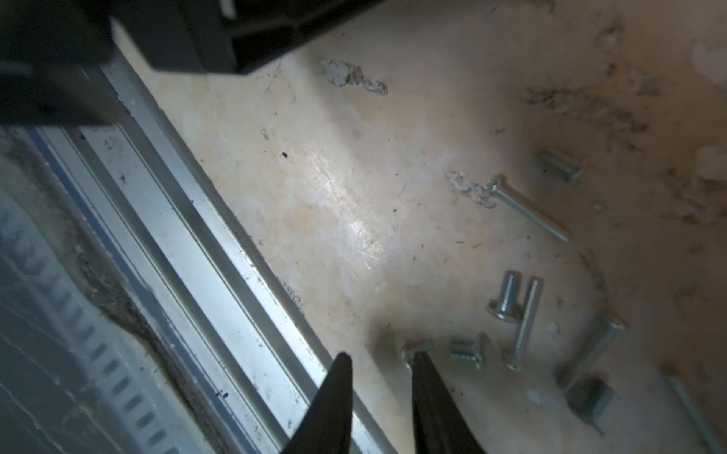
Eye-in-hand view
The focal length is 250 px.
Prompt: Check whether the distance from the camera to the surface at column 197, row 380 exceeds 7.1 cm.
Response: Yes

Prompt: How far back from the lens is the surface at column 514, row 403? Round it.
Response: Maybe 10 cm.

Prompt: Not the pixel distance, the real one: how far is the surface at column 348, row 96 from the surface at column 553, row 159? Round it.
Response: Estimated: 8 cm.

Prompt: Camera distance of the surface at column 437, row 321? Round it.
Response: It's roughly 10 cm from the lens.

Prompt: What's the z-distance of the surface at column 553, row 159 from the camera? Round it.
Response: That's 9 cm.

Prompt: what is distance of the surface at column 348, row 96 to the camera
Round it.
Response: I'd estimate 10 cm.

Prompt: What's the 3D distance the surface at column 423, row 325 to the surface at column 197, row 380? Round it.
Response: Approximately 12 cm.

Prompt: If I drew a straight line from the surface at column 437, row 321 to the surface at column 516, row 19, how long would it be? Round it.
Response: Close to 10 cm.

